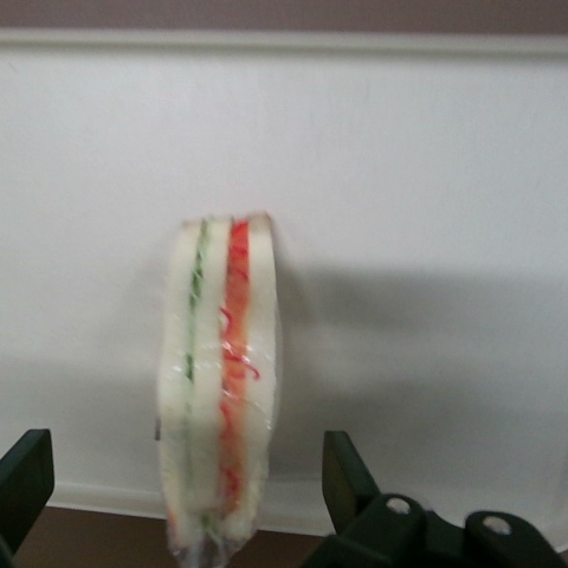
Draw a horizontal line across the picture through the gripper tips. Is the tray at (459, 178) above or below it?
Above
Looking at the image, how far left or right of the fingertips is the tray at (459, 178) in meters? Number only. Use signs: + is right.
+0.127
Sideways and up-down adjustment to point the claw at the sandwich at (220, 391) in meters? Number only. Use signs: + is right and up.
[+0.010, +0.011]
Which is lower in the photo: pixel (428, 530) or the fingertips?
Pixel (428, 530)
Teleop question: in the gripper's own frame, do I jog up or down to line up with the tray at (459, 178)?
up
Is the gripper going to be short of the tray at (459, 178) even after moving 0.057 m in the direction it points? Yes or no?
Yes
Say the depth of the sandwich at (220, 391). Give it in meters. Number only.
0.178
